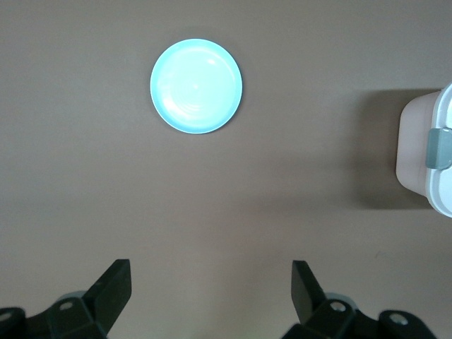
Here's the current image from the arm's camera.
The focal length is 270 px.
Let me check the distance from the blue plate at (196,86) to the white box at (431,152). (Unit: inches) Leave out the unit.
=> 17.2
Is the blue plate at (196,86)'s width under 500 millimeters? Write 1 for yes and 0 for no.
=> 1
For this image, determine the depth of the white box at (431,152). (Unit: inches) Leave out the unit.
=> 17.2
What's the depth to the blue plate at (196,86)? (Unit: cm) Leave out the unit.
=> 56.4
